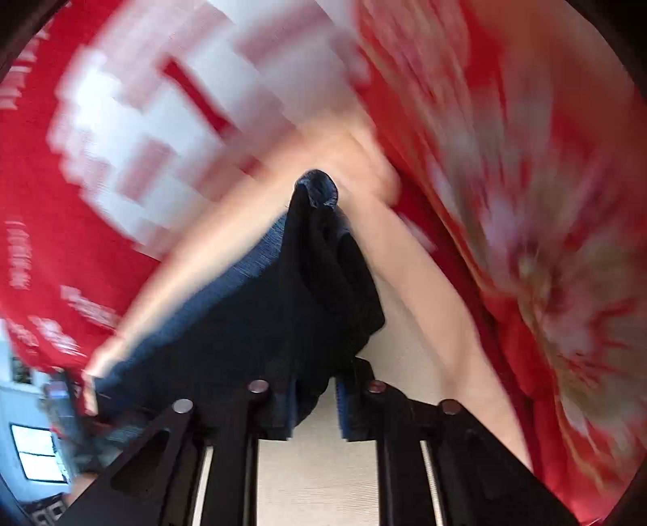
> So how far away from us is the pants at (242, 323) in this picture? Use inches.
7.3
> Looking at this photo, is pixel (396, 186) farther from the camera than pixel (150, 190)?
No.
> Is it the case that pixel (275, 430) is closer to the camera than pixel (216, 182)?
Yes.
